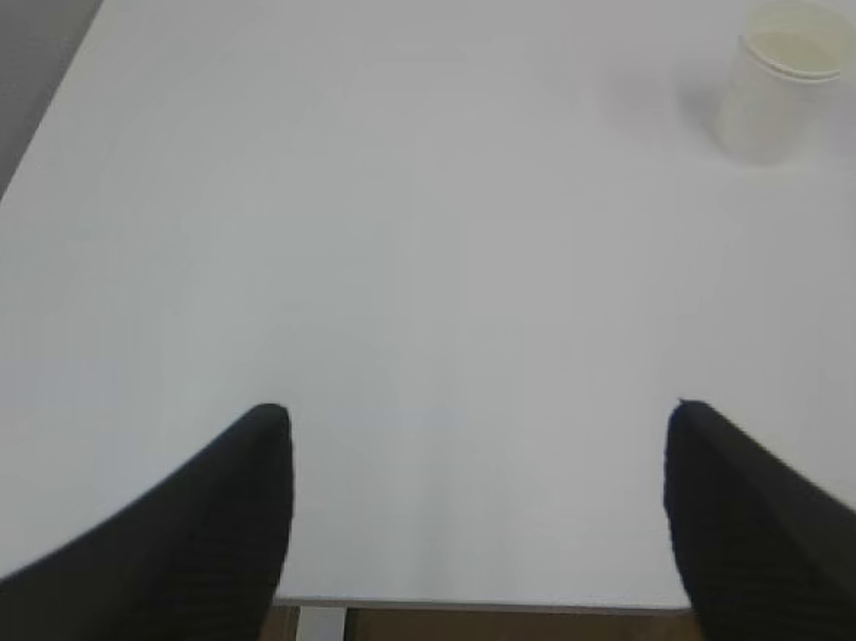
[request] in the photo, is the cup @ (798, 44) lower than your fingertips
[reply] No.
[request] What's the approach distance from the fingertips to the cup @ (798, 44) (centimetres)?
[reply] 36.8 centimetres.
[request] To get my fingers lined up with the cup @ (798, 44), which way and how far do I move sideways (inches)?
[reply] Right 7.9 inches.
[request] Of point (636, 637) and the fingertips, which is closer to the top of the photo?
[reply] The fingertips.
